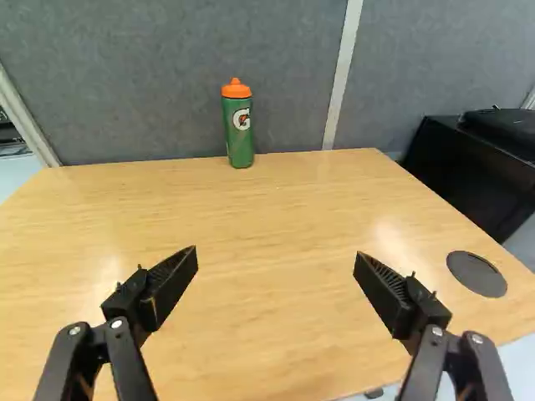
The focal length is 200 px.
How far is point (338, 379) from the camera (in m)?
0.230
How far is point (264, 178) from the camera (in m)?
0.552
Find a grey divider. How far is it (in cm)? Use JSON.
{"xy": [118, 78], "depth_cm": 49.1}
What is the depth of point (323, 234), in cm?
40.3
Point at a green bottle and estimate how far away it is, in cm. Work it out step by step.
Pixel: (236, 95)
Endpoints: (224, 123), (250, 122)
Apparent size = √((250 - 224)² + (123 - 122)²) = 26 px
Physical size ≈ 6.5 cm
Depth = focal length × physical size / apparent size = 200 × 6.5 / 26 = 50.0 cm
